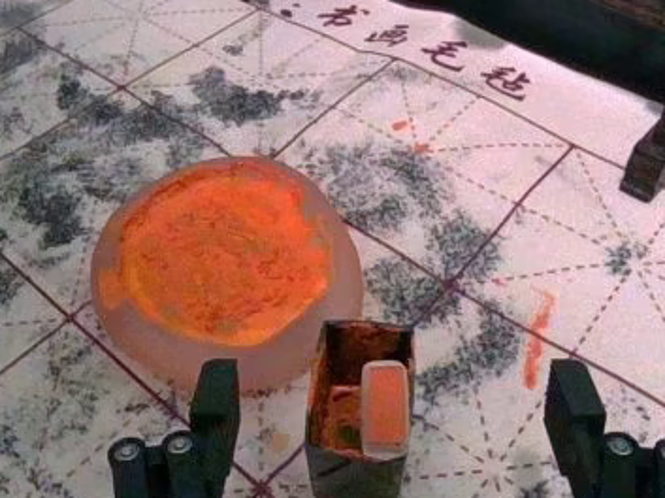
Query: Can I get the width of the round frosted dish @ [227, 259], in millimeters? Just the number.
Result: 87
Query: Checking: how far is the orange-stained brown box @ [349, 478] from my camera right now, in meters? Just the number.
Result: 0.189
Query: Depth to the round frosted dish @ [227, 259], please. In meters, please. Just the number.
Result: 0.261
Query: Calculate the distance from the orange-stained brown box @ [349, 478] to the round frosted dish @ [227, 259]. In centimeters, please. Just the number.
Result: 9.6
